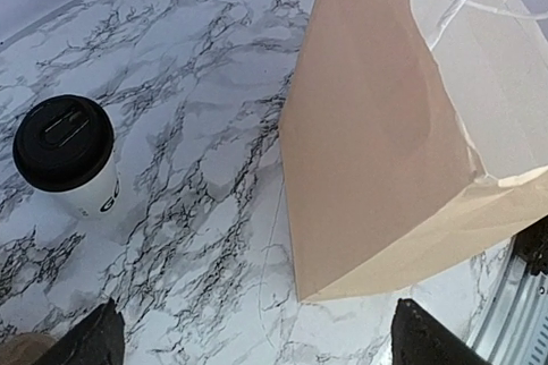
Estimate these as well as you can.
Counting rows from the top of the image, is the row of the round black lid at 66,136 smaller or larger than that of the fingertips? The row number is smaller for the round black lid at 66,136.
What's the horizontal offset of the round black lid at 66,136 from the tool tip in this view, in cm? It's 15.0 cm left.
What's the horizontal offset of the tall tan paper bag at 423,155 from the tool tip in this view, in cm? It's 7.4 cm right.
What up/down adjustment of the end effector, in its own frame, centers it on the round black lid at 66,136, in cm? You'd move 3.6 cm down.
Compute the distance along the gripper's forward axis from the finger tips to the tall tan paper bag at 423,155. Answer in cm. About 7.5 cm, forward only.
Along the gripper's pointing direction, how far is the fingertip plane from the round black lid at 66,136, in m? About 0.188 m.
